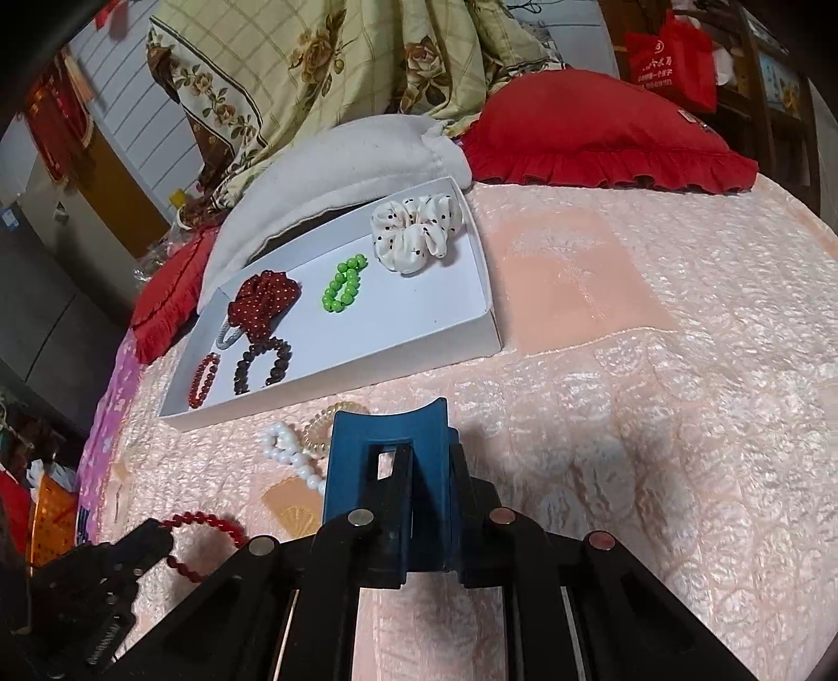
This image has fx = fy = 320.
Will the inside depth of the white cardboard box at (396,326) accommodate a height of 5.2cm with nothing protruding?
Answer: no
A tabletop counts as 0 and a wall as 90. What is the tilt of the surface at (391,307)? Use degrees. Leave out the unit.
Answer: 1
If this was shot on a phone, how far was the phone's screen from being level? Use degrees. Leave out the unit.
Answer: 45
